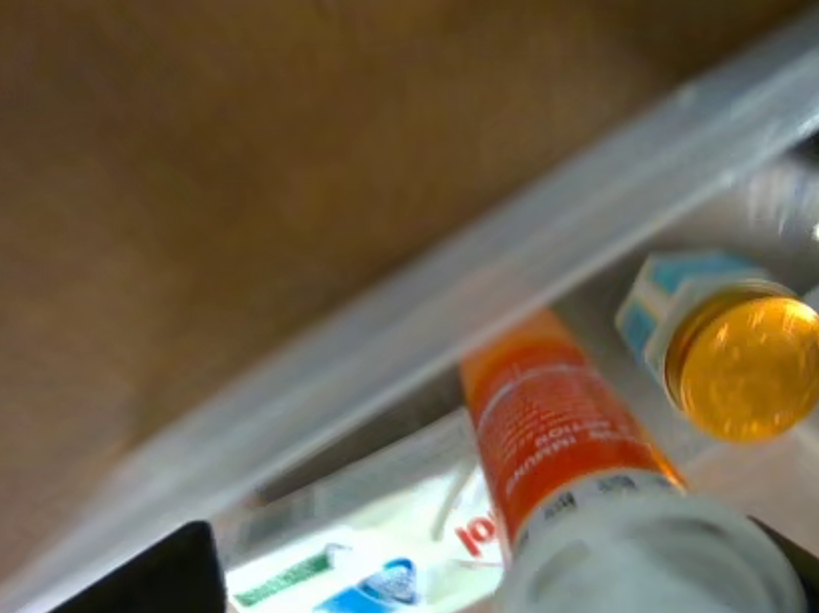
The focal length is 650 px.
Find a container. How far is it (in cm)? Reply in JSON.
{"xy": [721, 331], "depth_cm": 15.2}
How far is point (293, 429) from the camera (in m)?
0.21
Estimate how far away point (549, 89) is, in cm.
18.8
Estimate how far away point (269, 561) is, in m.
0.19
